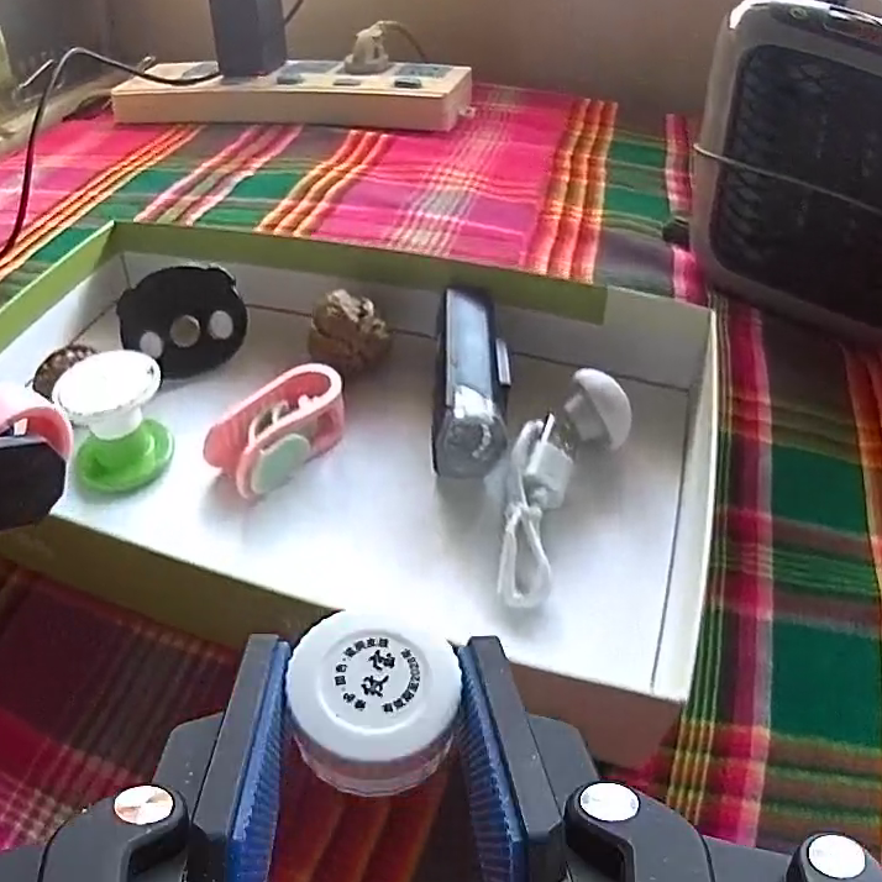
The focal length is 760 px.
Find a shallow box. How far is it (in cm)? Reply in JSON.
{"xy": [367, 528], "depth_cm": 21.9}
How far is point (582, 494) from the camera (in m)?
0.223
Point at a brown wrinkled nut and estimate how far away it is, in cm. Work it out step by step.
Pixel: (346, 327)
Edge pixels: (314, 313), (387, 356)
Apparent size = √((387 - 314)² + (356 - 313)²) = 85 px
Real size ≈ 2.9 cm
Distance from the camera = focal length × real size / apparent size = 760 × 2.9 / 85 = 25.9 cm
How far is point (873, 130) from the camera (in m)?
0.215
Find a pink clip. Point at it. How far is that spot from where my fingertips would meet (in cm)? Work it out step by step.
Where the fingertips would meet: at (370, 679), depth ≈ 12.9 cm
Pink clip: at (271, 434), depth ≈ 22.4 cm
Forward = object depth - fingertip depth = 22.4 - 12.9 = 9.5 cm
Right of the fingertips ≈ -2.9 cm
Down from the fingertips ≈ -4.7 cm
Straight-line distance = √(forward² + right² + down²) = √(9.5² + (-2.9)² + (-4.7)²) = 11.0 cm
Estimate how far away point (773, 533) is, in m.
0.211
